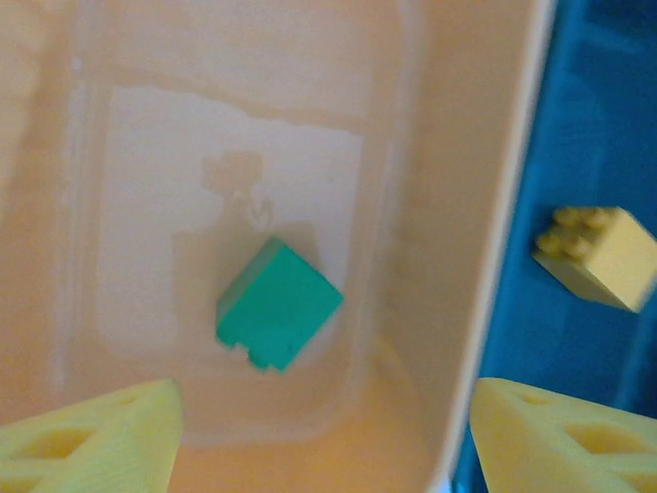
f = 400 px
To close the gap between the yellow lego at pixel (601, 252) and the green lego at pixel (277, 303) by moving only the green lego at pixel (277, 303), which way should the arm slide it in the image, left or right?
right
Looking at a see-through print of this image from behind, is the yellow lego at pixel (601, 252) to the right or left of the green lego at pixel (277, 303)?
left
